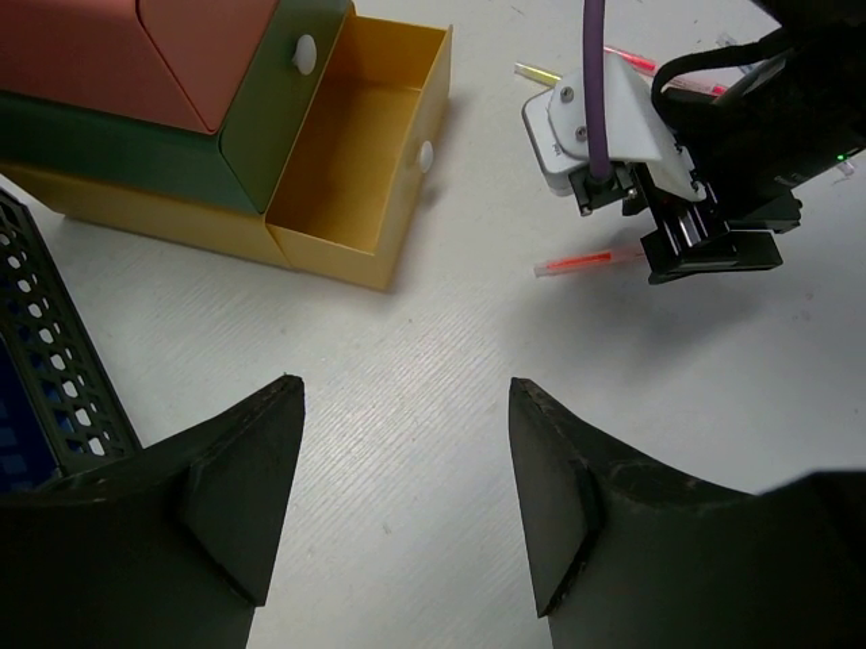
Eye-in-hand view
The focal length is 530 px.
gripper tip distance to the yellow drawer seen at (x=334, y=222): 27.1 centimeters.
